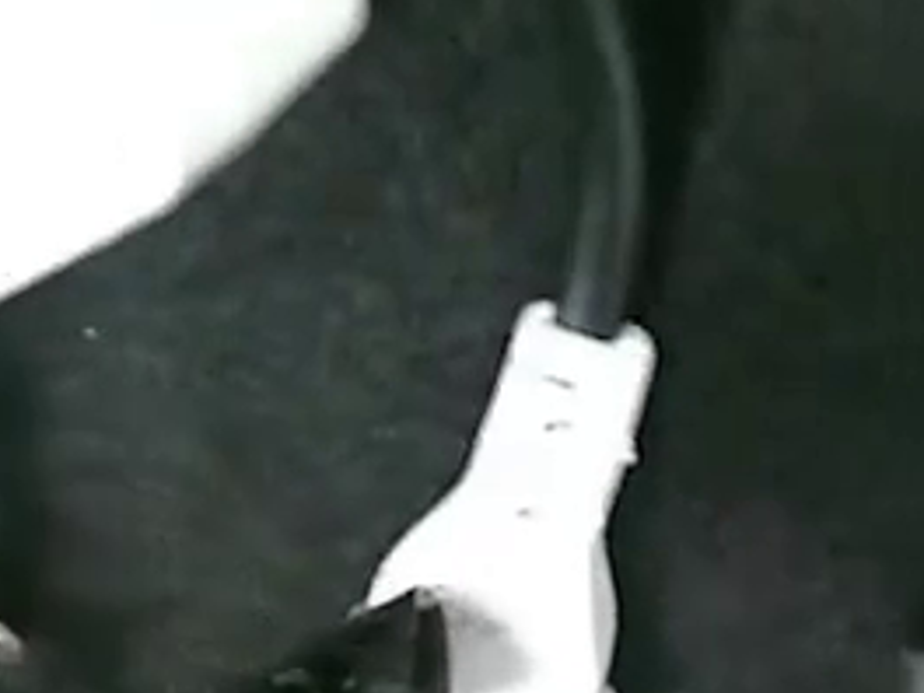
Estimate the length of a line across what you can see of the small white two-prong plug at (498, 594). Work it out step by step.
Actual span ≈ 1.8 cm
Opposite edges: (376, 583), (613, 606)
Span in the image = √((613 − 376)² + (606 − 583)²) = 238 px
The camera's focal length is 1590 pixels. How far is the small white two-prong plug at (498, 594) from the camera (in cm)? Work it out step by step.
Distance = focal length × actual span / span in the image = 1590 × 1.8 / 238 = 12.0 cm
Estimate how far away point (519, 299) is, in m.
0.107
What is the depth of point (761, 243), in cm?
10.2
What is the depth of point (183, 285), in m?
0.109
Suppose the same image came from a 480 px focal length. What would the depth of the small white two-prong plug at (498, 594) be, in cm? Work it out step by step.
Distance = focal length × actual span / span in the image = 480 × 1.8 / 238 = 3.6 cm
